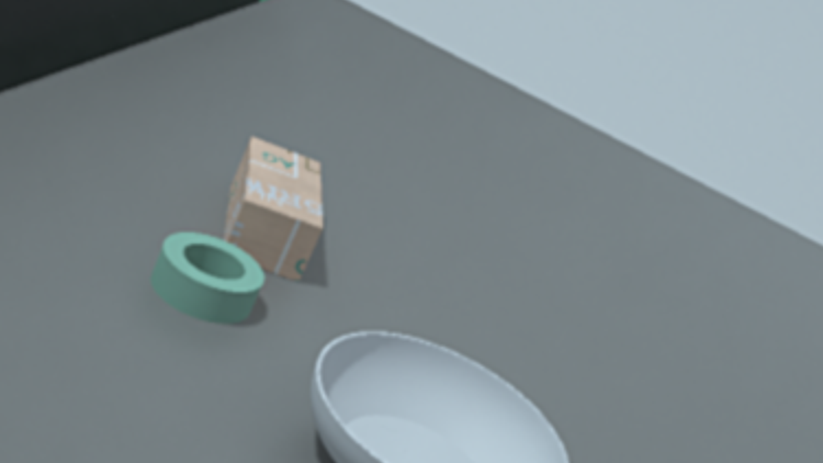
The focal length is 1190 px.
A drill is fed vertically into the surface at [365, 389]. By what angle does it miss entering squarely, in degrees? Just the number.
41

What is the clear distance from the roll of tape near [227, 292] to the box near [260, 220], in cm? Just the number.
2.1

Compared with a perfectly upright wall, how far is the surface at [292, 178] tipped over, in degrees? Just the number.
90

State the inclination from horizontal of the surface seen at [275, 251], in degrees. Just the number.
90

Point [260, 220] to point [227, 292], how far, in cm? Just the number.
7.2

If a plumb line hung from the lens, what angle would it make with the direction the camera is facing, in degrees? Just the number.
69

